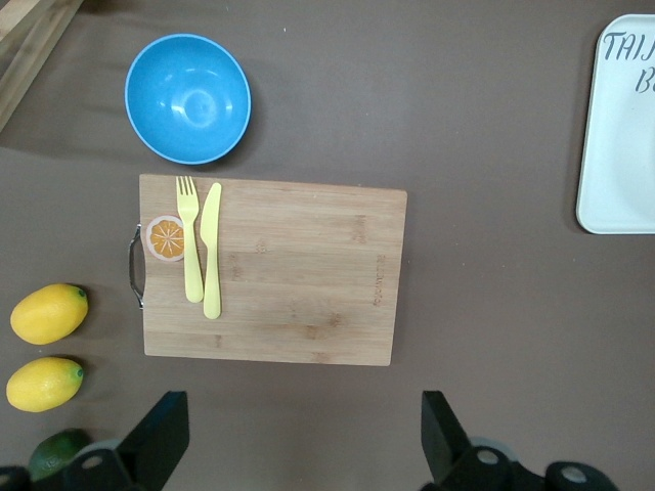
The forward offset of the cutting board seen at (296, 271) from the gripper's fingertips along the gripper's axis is 0.345 metres.
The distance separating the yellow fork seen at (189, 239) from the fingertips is 0.370 metres.
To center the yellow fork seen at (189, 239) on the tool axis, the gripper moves 0.164 metres left and 0.046 metres up.
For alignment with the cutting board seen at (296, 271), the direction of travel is left.
